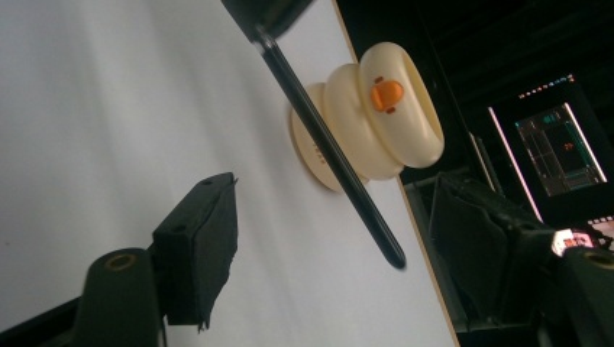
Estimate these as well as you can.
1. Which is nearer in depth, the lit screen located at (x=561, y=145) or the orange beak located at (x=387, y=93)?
The orange beak sits closer.
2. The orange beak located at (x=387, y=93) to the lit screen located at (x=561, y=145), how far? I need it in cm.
Just about 168.9 cm.
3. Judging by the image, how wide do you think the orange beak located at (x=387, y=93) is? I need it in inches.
Somewhere near 0.8 in.
